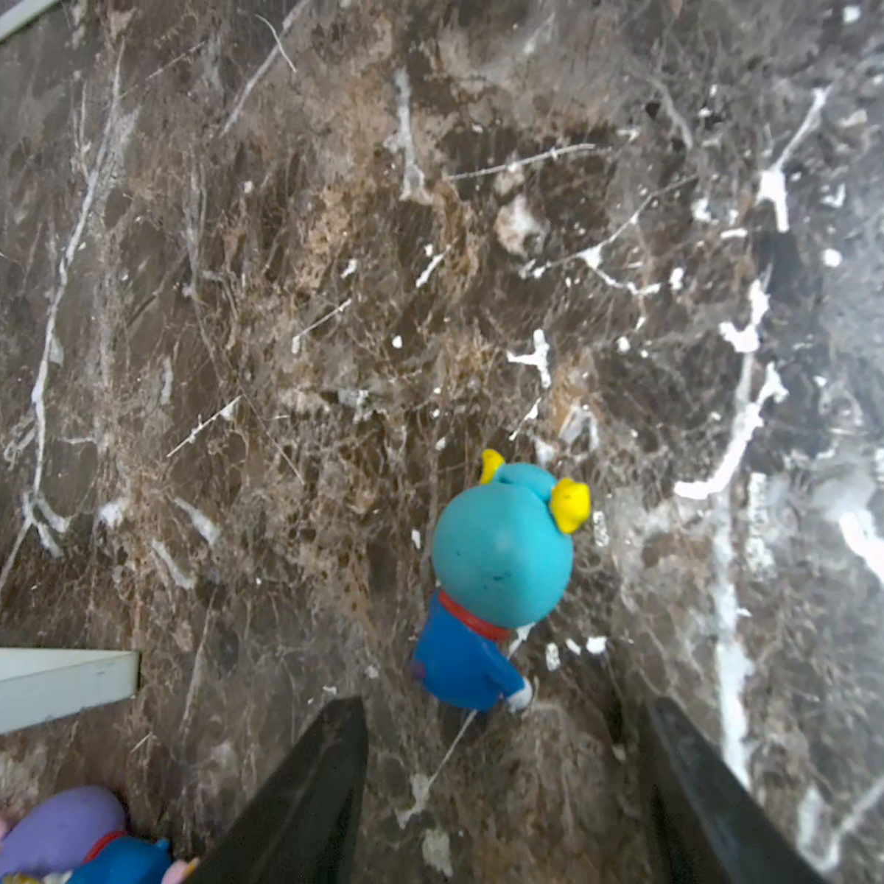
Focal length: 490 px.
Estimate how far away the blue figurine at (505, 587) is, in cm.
9.6
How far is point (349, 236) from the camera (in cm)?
15.2
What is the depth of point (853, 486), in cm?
9.8
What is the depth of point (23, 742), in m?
0.174
